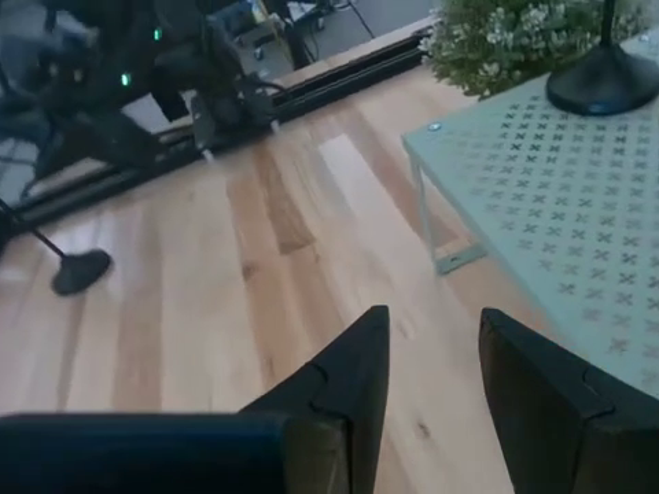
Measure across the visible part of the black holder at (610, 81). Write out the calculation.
Physical span ≈ 4.9 cm
Edge pixels: (585, 54), (649, 101)
Span in pixels = √((649 - 585)² + (101 - 54)²) = 79 px
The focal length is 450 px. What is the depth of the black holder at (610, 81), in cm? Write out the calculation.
Depth = focal length × physical span / span in pixels = 450 × 4.9 / 79 = 27.9 cm
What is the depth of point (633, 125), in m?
0.255
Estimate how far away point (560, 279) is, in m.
0.193
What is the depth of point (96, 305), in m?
0.469
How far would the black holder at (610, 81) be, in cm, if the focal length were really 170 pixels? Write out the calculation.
Depth = focal length × physical span / span in pixels = 170 × 4.9 / 79 = 10.5 cm
